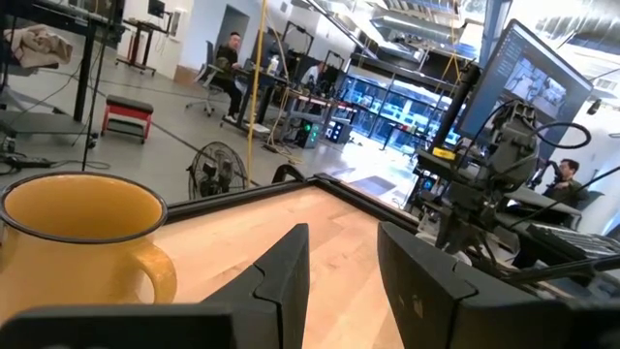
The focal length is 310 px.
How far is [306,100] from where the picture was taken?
4.512 m

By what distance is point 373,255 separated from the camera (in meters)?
0.560

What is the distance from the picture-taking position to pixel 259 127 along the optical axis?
4.131m

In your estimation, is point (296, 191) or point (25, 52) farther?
point (25, 52)

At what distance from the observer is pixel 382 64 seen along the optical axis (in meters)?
4.904

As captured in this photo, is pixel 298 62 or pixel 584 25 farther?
pixel 298 62

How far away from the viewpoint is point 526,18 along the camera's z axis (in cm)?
336.5

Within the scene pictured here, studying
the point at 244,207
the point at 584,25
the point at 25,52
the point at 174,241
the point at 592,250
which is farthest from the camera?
the point at 584,25

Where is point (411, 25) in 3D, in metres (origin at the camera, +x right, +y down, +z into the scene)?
(1.503, -2.314, 4.751)

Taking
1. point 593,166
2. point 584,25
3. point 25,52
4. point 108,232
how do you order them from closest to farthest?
point 108,232
point 25,52
point 584,25
point 593,166

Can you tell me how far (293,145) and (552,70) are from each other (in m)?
3.567

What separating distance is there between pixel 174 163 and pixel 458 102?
2.443m

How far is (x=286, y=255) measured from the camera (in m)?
0.079

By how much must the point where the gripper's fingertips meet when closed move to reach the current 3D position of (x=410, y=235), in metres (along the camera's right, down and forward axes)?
(0.019, -0.002, -0.017)

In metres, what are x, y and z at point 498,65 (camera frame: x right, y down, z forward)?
(0.638, -0.385, 1.068)

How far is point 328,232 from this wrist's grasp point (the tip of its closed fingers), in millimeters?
484

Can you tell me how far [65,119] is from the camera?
2642mm

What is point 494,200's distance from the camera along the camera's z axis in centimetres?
53.5

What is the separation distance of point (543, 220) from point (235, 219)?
1190 millimetres

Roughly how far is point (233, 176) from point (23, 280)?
178.0 cm

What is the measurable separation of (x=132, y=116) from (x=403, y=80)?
3.736 meters

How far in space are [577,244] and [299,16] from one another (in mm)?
5060

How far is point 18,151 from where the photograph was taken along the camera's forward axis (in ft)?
6.897

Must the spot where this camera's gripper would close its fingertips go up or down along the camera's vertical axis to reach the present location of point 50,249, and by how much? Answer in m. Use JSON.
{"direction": "down", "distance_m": 0.029}

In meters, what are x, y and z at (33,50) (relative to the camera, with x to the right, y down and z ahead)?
(-1.765, -0.801, 1.965)

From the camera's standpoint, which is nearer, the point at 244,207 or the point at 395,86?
the point at 244,207

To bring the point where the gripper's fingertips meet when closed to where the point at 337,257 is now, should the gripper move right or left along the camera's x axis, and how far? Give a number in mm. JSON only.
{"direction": "right", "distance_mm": 30}
